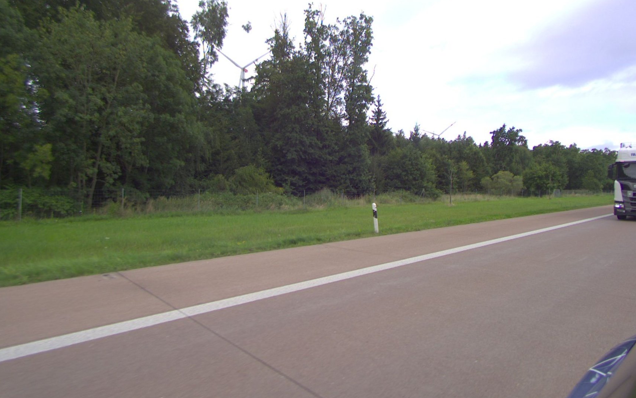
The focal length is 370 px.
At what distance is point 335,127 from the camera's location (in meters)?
54.9

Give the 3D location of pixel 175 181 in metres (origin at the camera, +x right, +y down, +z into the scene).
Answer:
(-11.80, -1.39, 30.06)

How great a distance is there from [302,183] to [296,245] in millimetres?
38934

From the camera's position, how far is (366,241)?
1021cm

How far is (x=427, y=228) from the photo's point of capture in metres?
13.8

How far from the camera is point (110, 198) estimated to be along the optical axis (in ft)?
84.8

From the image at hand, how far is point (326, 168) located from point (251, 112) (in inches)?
788

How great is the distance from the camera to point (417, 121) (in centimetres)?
6885

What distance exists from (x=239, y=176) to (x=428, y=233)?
3012 cm

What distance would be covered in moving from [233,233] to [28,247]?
7.37 metres

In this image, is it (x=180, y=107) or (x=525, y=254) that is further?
(x=180, y=107)

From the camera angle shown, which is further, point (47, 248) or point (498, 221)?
point (498, 221)

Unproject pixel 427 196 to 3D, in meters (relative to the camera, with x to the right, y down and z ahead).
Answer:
(16.21, -0.41, 55.36)

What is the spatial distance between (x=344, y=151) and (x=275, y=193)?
644 inches

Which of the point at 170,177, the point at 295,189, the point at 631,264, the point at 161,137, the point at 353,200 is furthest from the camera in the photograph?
the point at 295,189

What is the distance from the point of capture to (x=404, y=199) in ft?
165

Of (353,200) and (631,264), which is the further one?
(353,200)

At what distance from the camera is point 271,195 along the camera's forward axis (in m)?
37.1

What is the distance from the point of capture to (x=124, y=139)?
23818mm

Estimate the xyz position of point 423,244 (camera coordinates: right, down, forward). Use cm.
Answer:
(280, 115, 999)

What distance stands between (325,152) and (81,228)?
1383 inches

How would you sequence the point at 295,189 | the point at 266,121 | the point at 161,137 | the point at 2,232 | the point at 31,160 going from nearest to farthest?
1. the point at 2,232
2. the point at 31,160
3. the point at 161,137
4. the point at 295,189
5. the point at 266,121

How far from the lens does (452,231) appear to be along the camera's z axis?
42.4 feet
